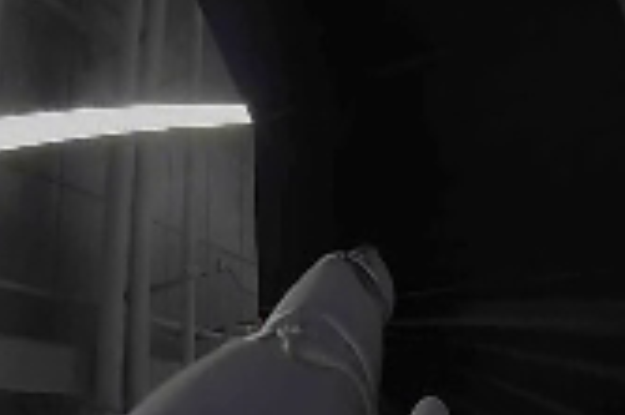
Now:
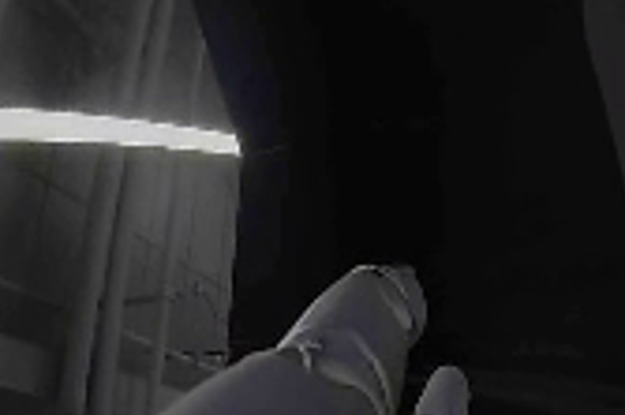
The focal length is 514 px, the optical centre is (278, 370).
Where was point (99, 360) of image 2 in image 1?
[131, 350]
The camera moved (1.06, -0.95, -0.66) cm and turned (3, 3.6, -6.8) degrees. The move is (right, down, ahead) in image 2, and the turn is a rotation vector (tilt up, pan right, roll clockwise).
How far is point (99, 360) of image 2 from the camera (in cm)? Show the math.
Same point in image 1: (131, 350)
Lens distortion: too large to triangulate
Depth ≈ 305.6 cm
